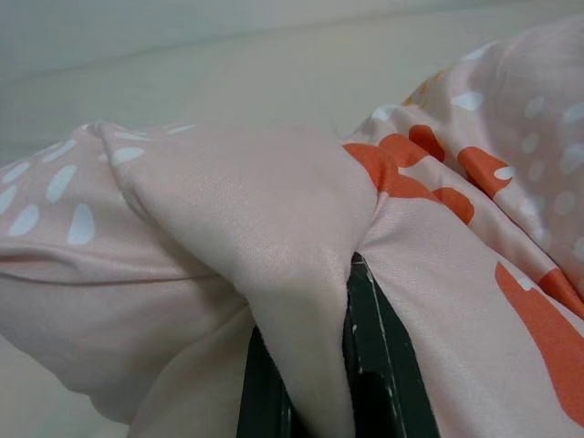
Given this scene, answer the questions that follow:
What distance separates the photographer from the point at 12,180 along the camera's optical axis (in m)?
0.124

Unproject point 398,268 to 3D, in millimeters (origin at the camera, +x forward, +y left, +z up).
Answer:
(104, -29, -14)

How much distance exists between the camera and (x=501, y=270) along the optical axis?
0.127 meters

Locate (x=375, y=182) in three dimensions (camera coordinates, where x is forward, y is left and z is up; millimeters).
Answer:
(130, -28, 13)

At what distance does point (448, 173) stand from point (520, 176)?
2.9cm

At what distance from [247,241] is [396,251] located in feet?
0.183

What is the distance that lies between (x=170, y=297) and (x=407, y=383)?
0.064 metres

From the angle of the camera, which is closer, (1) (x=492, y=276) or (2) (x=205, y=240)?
(2) (x=205, y=240)

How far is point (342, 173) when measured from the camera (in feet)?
0.376

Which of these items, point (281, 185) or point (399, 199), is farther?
point (399, 199)

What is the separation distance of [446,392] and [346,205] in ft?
0.166

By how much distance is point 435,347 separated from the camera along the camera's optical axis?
9.0cm

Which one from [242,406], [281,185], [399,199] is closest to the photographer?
[242,406]

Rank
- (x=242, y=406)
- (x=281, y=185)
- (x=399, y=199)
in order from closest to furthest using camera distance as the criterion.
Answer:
(x=242, y=406), (x=281, y=185), (x=399, y=199)

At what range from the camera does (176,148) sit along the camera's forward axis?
10.2cm

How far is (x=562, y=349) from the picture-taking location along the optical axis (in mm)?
111

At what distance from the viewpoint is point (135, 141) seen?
0.109m

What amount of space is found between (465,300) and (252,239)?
0.072 meters

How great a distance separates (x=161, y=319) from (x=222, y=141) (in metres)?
0.053

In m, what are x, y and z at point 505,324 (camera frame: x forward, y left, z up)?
(0.106, -0.060, -0.030)

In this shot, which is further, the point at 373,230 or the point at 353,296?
the point at 373,230

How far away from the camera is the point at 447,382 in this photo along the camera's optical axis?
0.085 m

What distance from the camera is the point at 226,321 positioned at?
100mm
